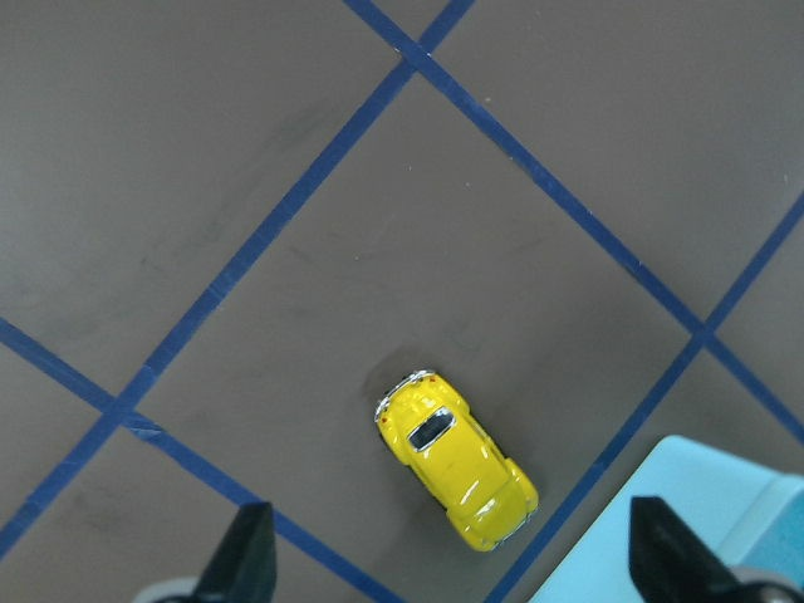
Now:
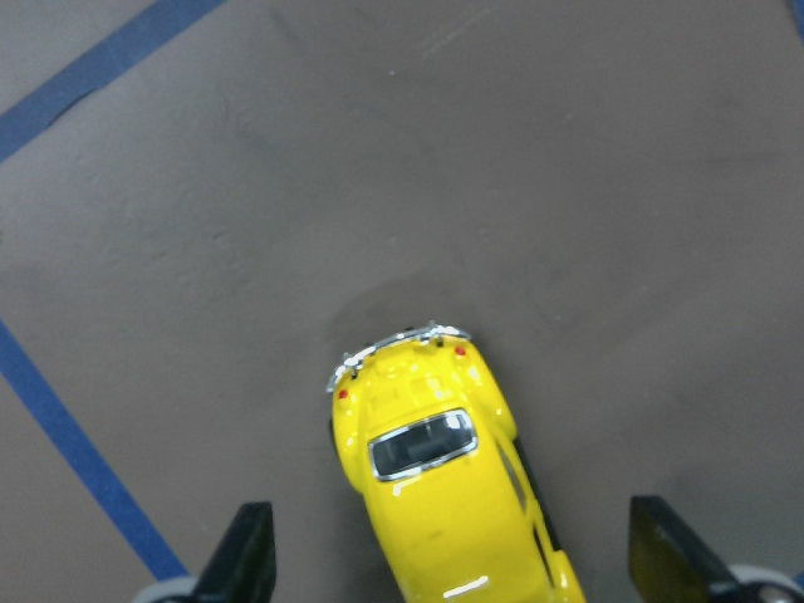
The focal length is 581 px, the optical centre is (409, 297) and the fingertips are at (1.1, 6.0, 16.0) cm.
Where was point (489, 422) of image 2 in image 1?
[456, 408]
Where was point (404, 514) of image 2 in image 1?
[433, 462]
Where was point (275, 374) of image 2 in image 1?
[342, 423]
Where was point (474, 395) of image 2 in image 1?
[445, 398]
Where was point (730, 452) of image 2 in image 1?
[568, 381]
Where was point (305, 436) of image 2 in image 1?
[367, 449]
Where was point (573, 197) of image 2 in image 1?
[460, 288]
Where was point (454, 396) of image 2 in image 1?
[437, 402]
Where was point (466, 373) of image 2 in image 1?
[439, 389]
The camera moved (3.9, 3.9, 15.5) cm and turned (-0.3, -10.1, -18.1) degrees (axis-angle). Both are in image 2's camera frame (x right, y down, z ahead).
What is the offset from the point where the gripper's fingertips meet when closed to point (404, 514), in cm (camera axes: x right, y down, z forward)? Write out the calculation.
In image 1: (433, 462)
Lens distortion: small
Corrected for the turn = (433, 462) rotated by (0.3, 10.1, 18.1) degrees = (482, 477)
Parallax in x = 482 - 404 = 78 px
Pixels from centre = 482 - 409 = 73 px
Depth = (focal length · move right - pixels from centre · move ahead) / parallax = (581 · 3.9 - 73 · 15.5) / 78 = (2265.9 - 1131.5) / 78 = 1134.4 / 78 = 14.5 cm
Right of the camera = (x - centre x) · depth / focal length = (404 - 409) · 14.5 / 581 = -0.1 cm
Down from the camera = (y - centre y) · depth / focal length = (514 - 297) · 14.5 / 581 = 5.4 cm
Offset = (right, down, depth) - fingertips = (-0.1, 5.4, 14.5) - (1.1, 6.0, 16.0) = (-1.2, -0.6, -1.5) cm
Between the fingers? yes
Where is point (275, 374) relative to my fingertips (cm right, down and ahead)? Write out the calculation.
In image 1: (342, 423)
Lens distortion: small
Corrected for the turn = (342, 423) rotated by (0.3, 10.1, 18.1) degrees = (408, 408)
Parallax in x = 408 - 275 = 133 px
Pixels from centre = 408 - 409 = -1 px
Depth = (focal length · move right - pixels from centre · move ahead) / parallax = (581 · 3.9 - (-1) · 15.5) / 133 = (2265.9 - (-15.5)) / 133 = 2281.4 / 133 = 17.2 cm
Right of the camera = (x - centre x) · depth / focal length = (275 - 409) · 17.2 / 581 = -4.0 cm
Down from the camera = (y - centre y) · depth / focal length = (374 - 297) · 17.2 / 581 = 2.3 cm
Offset = (right, down, depth) - fingertips = (-4.0, 2.3, 17.2) - (1.1, 6.0, 16.0) = (-5.1, -3.7, 1.2) cm
Between the fingers? no
